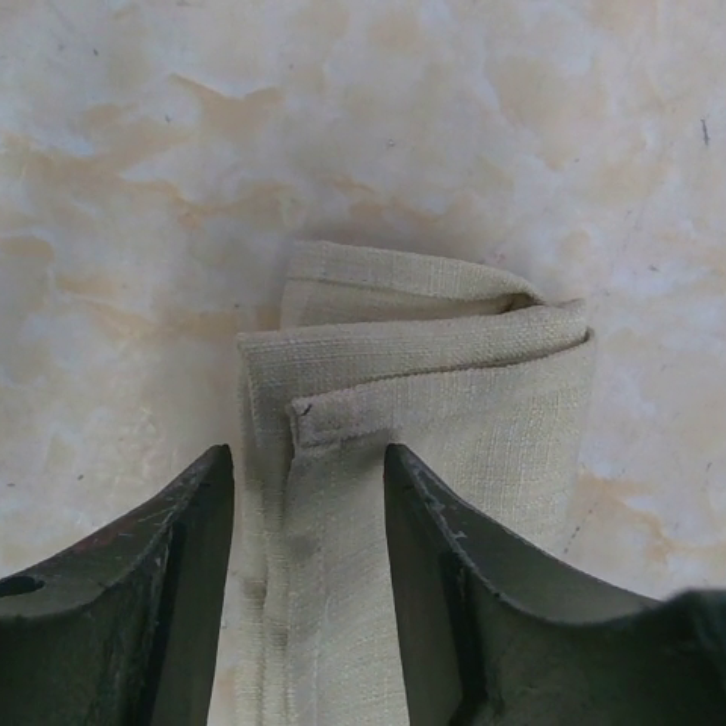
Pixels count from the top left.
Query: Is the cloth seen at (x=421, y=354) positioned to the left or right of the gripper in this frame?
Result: Right
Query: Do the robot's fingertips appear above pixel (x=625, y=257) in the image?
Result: No
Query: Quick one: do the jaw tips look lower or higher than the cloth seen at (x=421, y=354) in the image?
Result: Lower
